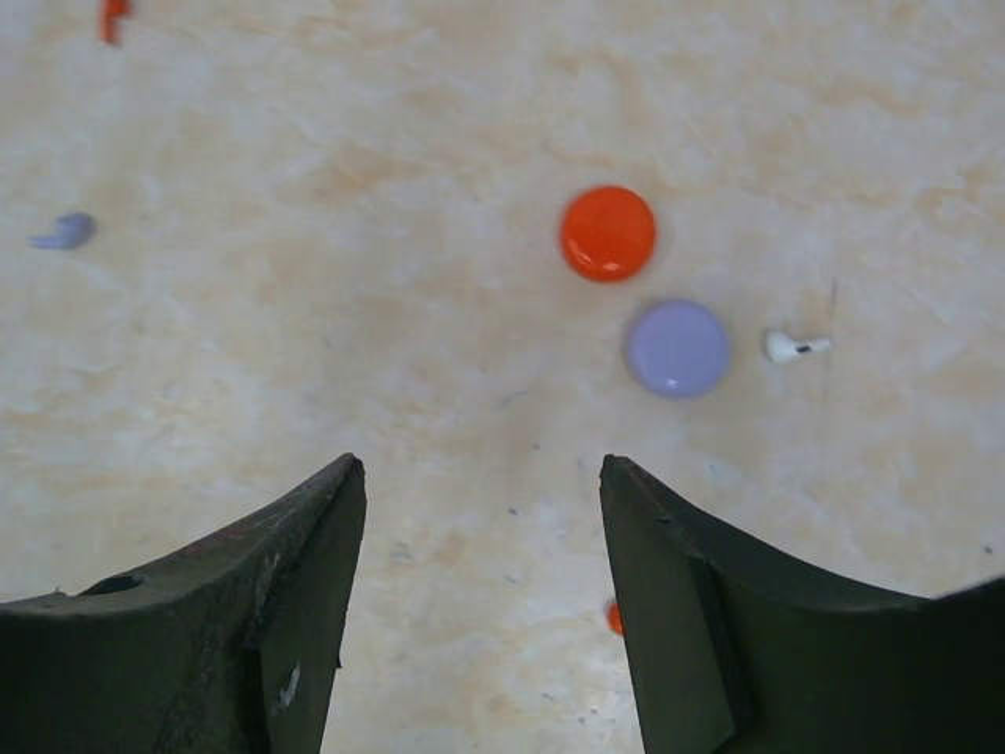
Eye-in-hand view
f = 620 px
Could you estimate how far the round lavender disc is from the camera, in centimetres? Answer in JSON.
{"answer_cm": 30}
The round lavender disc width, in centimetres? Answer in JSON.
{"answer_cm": 5}
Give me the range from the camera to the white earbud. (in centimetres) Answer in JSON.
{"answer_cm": 31}
